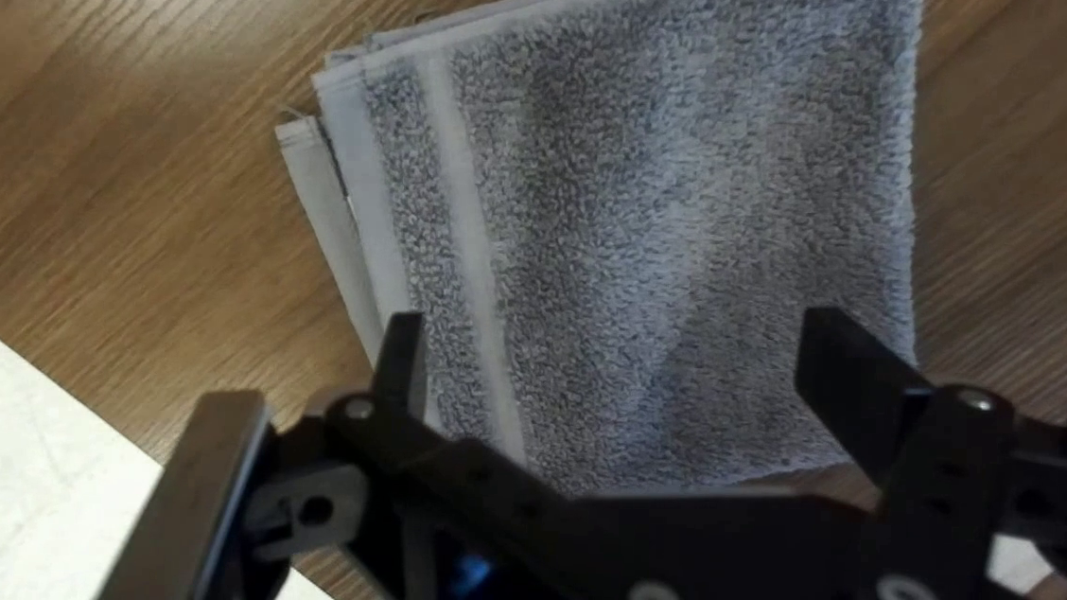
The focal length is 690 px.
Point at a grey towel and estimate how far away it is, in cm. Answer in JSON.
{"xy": [621, 139], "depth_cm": 21.4}
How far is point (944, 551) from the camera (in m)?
0.075
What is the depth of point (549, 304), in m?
0.239
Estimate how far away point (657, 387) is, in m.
0.249
